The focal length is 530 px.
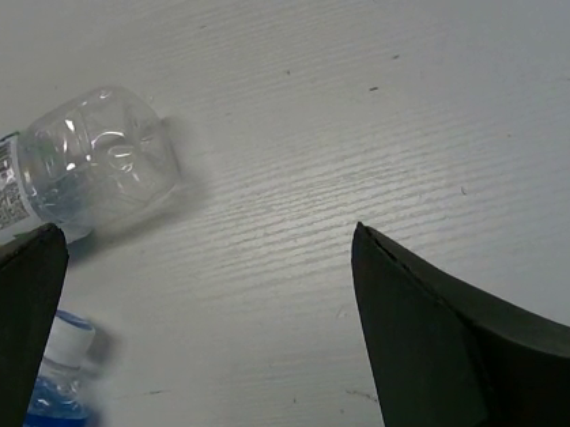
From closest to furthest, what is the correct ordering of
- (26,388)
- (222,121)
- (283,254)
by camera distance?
(26,388) < (283,254) < (222,121)

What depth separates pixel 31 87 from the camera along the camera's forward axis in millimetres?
363

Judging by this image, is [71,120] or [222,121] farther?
[222,121]

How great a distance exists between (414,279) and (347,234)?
18.1 centimetres

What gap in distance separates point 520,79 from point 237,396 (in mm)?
222

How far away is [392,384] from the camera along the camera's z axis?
12.0 centimetres

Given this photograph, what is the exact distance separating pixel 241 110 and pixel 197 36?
6.3 cm

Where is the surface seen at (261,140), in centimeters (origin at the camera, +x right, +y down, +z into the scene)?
(-1.4, -4.3, 31.1)

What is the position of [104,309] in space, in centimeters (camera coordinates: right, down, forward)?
(-11.0, 5.8, 31.9)

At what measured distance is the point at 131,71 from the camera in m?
0.343

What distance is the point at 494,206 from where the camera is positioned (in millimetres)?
274

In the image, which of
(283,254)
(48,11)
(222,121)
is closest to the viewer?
(283,254)

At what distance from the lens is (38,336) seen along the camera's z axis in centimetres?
12.5

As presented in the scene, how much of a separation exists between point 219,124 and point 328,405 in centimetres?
16.8

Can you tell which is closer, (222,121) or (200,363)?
(200,363)

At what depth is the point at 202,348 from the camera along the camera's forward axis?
0.299 meters

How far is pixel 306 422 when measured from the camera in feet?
0.915

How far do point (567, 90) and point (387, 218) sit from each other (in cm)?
10.9

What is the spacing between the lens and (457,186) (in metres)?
0.280

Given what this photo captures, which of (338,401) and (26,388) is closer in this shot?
(26,388)

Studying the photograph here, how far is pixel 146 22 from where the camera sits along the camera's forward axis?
0.347 m

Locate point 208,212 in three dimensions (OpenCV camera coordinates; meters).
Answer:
(-0.045, -0.001, 0.312)

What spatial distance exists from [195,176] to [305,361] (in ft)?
0.403
